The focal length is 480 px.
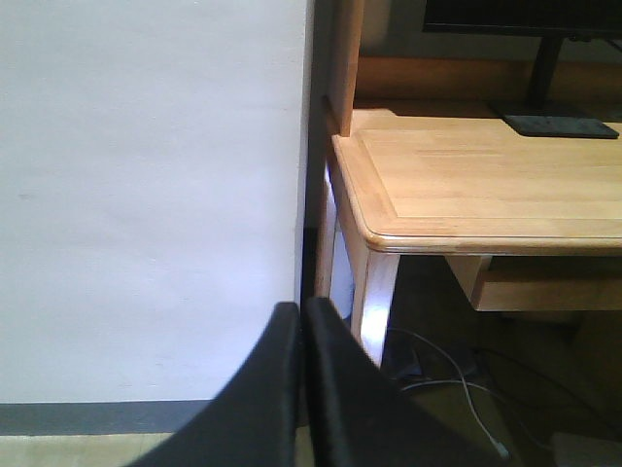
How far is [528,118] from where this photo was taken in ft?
2.859

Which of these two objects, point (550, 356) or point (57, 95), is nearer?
point (57, 95)

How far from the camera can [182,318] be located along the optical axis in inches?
37.18

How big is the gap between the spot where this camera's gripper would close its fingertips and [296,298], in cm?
84.3

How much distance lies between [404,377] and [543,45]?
2.854ft

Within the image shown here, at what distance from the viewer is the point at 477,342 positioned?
4.658ft

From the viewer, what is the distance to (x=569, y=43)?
98.6cm

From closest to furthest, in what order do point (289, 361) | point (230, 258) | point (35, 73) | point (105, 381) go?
point (289, 361), point (35, 73), point (230, 258), point (105, 381)

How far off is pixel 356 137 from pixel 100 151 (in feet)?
1.335

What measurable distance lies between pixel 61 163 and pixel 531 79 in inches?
33.54

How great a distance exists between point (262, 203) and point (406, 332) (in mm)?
812

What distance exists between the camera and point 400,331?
144.4 cm

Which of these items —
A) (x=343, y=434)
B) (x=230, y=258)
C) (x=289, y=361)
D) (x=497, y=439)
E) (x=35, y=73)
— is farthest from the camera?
(x=497, y=439)

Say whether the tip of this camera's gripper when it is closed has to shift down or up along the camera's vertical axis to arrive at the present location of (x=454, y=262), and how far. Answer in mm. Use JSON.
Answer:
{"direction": "down", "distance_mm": 32}

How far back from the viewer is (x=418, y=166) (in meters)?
0.690

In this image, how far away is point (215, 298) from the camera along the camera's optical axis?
923 millimetres

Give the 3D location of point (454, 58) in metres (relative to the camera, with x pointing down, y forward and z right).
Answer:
(-0.305, 0.955, 0.302)

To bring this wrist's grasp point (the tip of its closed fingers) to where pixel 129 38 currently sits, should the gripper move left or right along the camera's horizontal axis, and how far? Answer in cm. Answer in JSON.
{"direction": "left", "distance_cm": 24.1}

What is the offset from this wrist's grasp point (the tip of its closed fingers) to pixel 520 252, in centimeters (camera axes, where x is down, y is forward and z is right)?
(1.3, 41.9, 24.4)

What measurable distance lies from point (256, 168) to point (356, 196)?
0.235 meters

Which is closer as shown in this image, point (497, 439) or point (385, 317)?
point (385, 317)

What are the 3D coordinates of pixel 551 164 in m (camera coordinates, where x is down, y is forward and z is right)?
(-0.072, 0.714, 0.369)

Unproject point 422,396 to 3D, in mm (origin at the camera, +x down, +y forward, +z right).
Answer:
(472, 1253, 313)

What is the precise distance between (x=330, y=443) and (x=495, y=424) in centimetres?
131.0

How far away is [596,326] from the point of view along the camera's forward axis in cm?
123.5

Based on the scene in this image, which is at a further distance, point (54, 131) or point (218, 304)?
point (218, 304)

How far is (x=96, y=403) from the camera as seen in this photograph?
3.445ft
